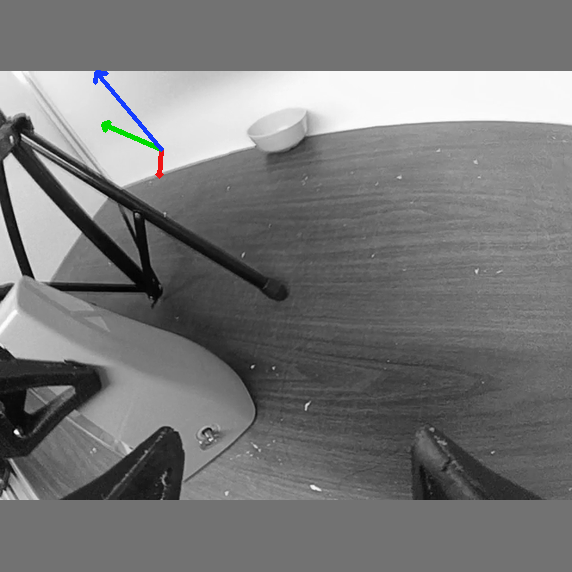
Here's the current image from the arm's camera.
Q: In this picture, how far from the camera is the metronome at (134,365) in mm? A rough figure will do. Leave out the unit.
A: 167
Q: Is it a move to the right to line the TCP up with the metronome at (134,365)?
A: no
